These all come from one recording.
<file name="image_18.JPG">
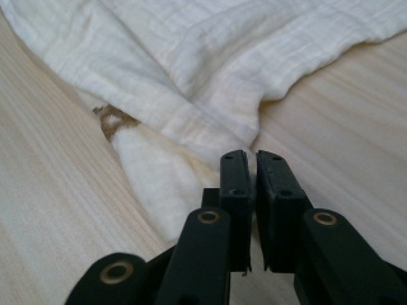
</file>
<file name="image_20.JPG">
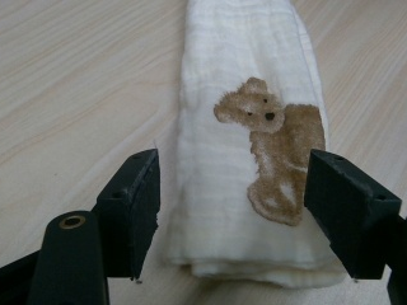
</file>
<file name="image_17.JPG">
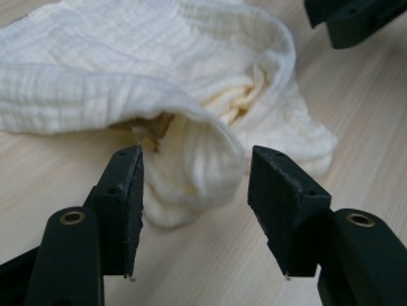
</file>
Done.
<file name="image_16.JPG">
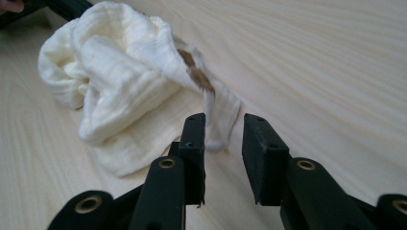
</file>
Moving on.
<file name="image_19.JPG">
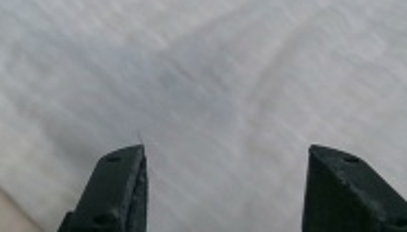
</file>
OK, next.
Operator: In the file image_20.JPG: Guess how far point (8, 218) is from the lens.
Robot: approx. 12.9 centimeters
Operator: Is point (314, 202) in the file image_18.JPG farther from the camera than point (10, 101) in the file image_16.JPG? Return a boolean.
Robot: false
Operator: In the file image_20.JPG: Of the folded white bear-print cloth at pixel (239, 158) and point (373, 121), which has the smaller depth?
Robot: the folded white bear-print cloth at pixel (239, 158)
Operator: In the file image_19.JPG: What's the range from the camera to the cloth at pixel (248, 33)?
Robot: approx. 19.1 centimeters
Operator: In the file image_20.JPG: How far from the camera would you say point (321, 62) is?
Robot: approx. 17.8 centimeters
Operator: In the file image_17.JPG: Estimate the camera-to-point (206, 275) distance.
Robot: approx. 14.4 centimeters
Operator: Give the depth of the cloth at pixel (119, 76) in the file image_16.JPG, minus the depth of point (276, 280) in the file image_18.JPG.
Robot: 4.0 centimeters
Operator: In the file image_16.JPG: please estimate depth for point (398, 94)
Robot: approx. 14.6 centimeters
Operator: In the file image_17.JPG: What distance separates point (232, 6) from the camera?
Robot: approx. 25.0 centimeters
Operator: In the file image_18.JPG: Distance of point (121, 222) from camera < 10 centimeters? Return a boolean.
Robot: false
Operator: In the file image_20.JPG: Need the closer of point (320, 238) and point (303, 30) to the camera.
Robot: point (320, 238)
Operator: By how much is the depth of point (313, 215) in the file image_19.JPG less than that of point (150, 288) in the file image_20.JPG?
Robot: 2.0 centimeters
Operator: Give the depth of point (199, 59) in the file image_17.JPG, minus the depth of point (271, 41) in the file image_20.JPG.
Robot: 5.4 centimeters
